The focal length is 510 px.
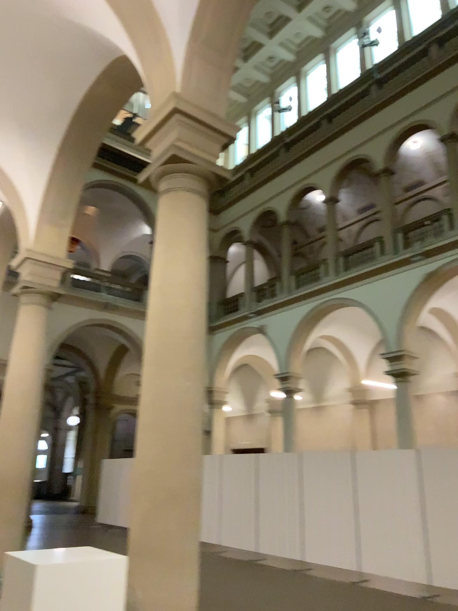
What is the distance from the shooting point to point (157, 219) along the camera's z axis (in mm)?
4484

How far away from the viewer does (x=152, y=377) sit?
397cm

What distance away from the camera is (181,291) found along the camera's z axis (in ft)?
13.9

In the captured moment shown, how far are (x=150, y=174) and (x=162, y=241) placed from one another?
739mm

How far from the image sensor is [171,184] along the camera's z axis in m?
4.55

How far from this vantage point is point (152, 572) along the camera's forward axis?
354 centimetres

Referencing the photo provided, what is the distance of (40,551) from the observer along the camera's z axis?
3.24 meters

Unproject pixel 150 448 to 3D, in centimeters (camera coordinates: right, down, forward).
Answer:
(-59, 107, 379)

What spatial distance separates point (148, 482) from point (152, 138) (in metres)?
3.08

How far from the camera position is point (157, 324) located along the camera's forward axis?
4.12 metres

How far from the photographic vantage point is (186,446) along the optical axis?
384 cm

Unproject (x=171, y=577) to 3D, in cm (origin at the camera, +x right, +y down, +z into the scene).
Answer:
(-41, 191, 358)

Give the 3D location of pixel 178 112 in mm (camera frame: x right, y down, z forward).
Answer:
(-478, -1793, 4785)

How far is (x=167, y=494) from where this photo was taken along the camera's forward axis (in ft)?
12.2
